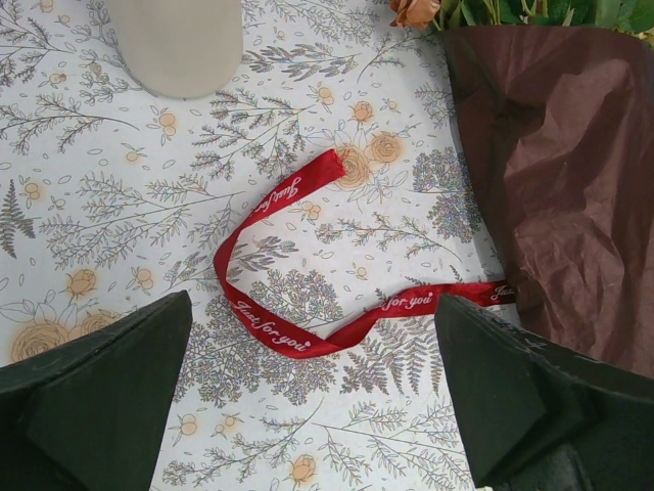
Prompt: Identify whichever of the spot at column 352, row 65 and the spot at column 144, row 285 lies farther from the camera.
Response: spot at column 352, row 65

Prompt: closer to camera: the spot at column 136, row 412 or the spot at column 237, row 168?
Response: spot at column 136, row 412

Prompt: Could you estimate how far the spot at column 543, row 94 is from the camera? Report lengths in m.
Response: 0.343

